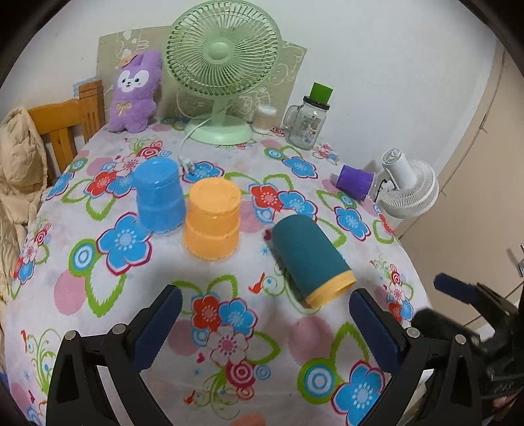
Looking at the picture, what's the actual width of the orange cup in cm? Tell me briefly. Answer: Around 5.5 centimeters across.
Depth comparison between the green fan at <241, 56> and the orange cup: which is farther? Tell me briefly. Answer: Farther: the green fan
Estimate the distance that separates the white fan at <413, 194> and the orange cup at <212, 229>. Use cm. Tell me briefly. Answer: Looks like 76.8 centimeters.
